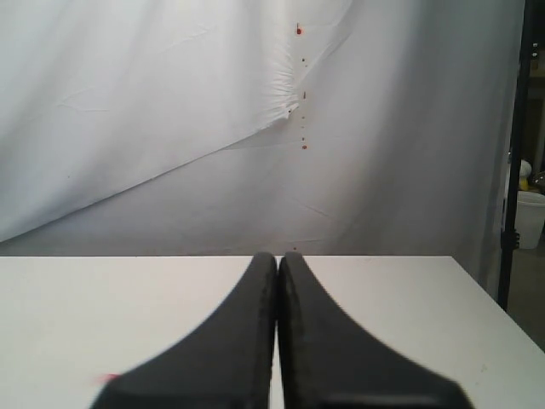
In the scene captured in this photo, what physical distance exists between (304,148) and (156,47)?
38.9 cm

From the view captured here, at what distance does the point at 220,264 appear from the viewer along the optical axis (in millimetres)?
694

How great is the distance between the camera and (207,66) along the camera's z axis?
90.5cm

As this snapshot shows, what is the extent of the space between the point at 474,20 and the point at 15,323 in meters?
1.007

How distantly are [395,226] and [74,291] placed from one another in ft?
2.395

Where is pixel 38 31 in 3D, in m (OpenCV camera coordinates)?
(-0.475, -0.317, 0.863)

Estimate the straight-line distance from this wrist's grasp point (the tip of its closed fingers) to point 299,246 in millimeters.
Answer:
925

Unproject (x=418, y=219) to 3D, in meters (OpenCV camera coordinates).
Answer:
(0.360, 0.078, 1.035)

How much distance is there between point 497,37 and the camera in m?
0.931

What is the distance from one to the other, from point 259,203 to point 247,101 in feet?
0.788

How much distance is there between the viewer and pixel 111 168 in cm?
95.5

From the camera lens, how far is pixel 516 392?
1.393ft

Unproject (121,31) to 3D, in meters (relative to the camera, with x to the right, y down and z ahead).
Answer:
(-0.312, -0.324, 0.877)

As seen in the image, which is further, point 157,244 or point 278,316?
point 157,244

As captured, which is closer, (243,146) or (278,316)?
(278,316)

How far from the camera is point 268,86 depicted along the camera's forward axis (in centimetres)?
92.0

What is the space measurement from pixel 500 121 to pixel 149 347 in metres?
0.899

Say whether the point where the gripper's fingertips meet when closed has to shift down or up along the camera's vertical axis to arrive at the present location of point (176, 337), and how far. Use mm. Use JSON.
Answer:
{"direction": "down", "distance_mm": 146}

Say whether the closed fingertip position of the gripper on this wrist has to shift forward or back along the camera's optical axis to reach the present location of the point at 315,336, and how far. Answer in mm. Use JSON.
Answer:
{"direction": "back", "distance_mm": 47}

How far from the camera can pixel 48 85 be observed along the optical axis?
0.894 meters

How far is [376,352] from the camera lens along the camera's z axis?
68mm

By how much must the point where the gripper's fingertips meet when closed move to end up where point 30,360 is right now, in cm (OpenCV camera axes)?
(-26.5, 15.4, 34.2)

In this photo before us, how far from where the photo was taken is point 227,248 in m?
1.030

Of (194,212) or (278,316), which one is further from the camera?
(194,212)

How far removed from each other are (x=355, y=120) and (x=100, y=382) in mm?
737

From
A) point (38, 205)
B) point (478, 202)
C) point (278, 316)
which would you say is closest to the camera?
point (278, 316)

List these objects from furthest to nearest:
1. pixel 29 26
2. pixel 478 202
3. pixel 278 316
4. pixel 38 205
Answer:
pixel 478 202
pixel 38 205
pixel 29 26
pixel 278 316
